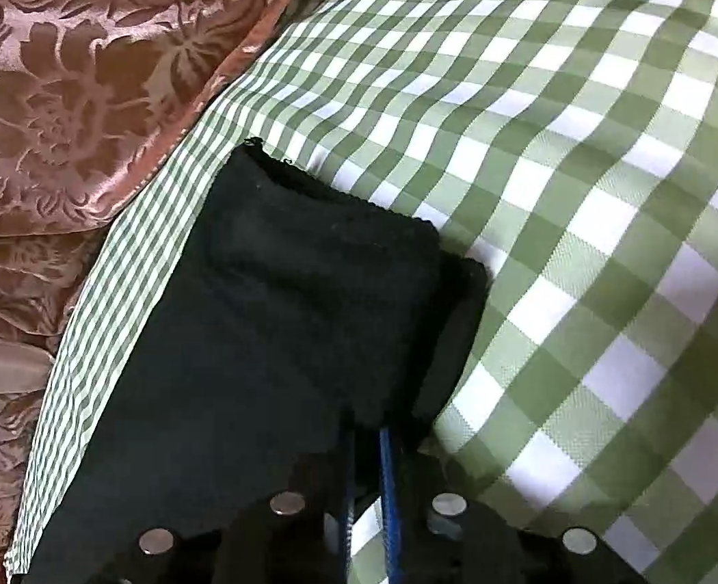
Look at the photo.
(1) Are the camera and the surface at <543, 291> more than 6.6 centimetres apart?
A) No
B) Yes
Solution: B
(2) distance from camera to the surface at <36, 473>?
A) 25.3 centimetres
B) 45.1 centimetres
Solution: B
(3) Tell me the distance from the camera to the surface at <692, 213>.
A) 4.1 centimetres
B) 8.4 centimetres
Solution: B
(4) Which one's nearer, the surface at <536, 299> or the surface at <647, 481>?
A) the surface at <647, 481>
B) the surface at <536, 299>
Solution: A
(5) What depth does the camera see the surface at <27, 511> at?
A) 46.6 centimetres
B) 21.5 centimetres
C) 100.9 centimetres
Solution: A
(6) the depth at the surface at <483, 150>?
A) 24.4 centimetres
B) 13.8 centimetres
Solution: B
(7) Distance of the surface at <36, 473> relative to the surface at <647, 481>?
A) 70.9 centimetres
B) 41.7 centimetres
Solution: A
